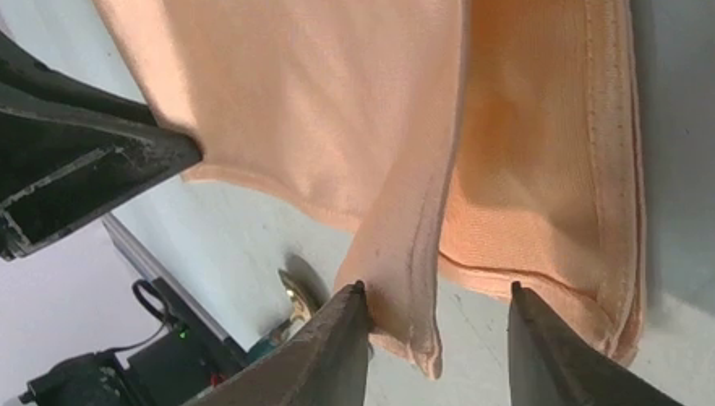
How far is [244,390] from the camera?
9.1cm

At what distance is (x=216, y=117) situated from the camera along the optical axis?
0.278m

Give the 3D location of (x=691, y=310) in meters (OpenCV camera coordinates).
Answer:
(0.064, 0.021, 0.126)

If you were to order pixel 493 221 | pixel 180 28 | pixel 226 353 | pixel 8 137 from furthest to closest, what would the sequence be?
pixel 226 353, pixel 8 137, pixel 180 28, pixel 493 221

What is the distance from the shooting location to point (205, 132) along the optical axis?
0.293 m

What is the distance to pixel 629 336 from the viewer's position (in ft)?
0.456

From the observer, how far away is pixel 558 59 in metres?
0.118

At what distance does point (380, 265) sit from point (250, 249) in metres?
0.239

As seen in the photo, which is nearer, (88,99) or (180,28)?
(180,28)

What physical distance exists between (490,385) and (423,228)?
0.101m

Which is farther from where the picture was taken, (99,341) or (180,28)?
(99,341)

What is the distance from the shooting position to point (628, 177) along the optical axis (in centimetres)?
11.8

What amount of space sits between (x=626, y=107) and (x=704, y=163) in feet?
0.051

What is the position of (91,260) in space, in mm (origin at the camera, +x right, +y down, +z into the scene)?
(-328, 72, 916)

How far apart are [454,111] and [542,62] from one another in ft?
0.072

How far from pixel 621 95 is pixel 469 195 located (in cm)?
5.5

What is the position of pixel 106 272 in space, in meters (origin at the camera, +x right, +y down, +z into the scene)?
(-0.316, 0.088, 0.933)

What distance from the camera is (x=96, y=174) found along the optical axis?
312 mm

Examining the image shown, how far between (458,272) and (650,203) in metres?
0.067

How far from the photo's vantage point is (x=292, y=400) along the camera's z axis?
8.6cm

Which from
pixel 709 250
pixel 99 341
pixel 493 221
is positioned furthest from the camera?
pixel 99 341

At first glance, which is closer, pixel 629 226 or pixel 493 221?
pixel 629 226

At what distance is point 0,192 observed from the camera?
302mm
